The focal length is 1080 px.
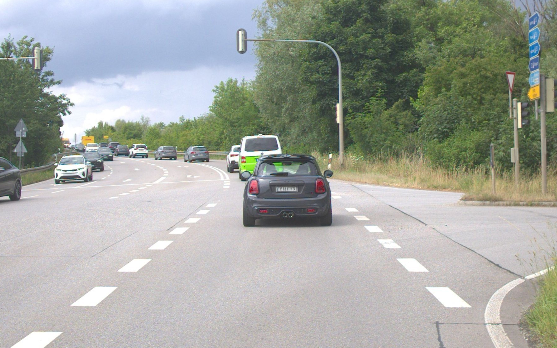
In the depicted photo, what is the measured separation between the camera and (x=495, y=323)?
9645mm

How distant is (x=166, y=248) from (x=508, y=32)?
2196 inches

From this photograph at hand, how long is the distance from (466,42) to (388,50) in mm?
4278

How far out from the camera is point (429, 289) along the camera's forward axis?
474 inches

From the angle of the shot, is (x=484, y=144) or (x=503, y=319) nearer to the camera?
(x=503, y=319)

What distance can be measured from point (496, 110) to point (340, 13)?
1783 cm

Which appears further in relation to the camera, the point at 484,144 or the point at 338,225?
the point at 484,144

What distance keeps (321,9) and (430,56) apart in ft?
33.2

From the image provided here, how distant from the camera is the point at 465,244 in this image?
17285 millimetres

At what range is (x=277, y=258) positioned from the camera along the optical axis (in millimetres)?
15305

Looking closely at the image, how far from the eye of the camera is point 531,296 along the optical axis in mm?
11409

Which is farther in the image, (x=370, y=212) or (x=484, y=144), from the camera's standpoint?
(x=484, y=144)

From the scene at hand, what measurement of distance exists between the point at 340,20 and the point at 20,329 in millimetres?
52424

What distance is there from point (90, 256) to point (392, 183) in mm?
25177

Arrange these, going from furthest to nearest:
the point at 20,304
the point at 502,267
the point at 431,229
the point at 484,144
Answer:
the point at 484,144, the point at 431,229, the point at 502,267, the point at 20,304

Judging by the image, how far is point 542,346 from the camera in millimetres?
8478

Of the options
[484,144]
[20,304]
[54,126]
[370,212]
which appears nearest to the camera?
[20,304]

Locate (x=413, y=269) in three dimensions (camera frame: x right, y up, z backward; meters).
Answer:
(1.72, -1.22, -13.83)

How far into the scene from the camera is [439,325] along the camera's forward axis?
31.4 ft

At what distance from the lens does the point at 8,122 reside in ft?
252

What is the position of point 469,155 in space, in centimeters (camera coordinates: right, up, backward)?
(682, 66, -3874)

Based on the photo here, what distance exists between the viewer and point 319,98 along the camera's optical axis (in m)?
60.6

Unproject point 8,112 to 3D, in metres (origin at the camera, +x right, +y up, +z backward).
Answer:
(-18.71, 4.24, -74.76)
